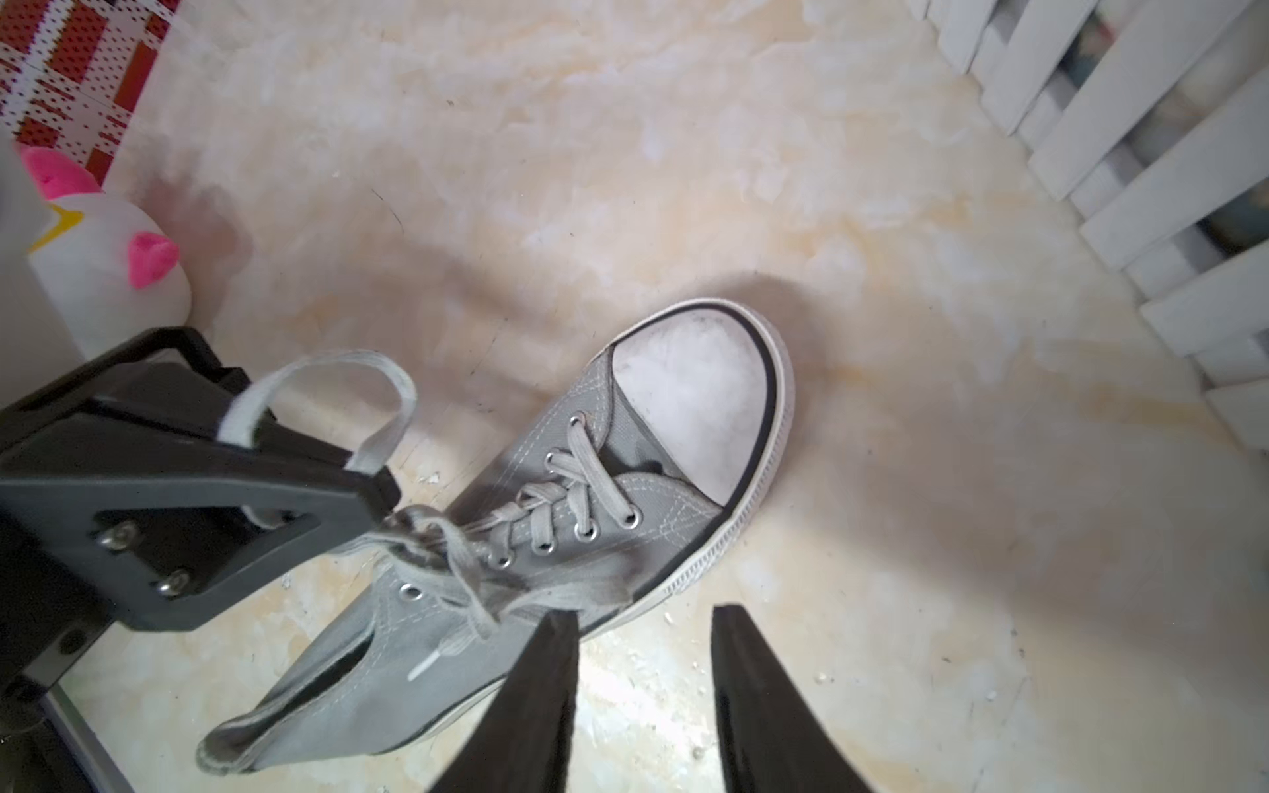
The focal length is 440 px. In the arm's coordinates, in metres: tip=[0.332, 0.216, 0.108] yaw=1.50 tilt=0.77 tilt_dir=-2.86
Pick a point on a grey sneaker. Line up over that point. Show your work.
Grey sneaker: at (615, 502)
Where the gripper would land: (715, 579)
Gap right in the picture ≈ -0.028 m
Gap up in the picture ≈ 0.028 m
Picture right, in the arm's axes = (cos(yaw), sin(yaw)) = (cos(1.50), sin(1.50)) = (0.071, 0.997)
Picture up, in the arm's axes = (-sin(yaw), cos(yaw)) = (-0.997, 0.071)
Move = gap right * picture right + gap up * picture up = -0.028 * (0.071, 0.997) + 0.028 * (-0.997, 0.071) = (-0.030, -0.026) m
Goal = tip + move = (0.332, 0.216) + (-0.030, -0.026) = (0.302, 0.190) m
Distance to move = sqrt((-0.030)^2 + (-0.026)^2) = 0.040 m
Lined up before the move (within 0.02 m)? 0.040 >= 0.02, so no
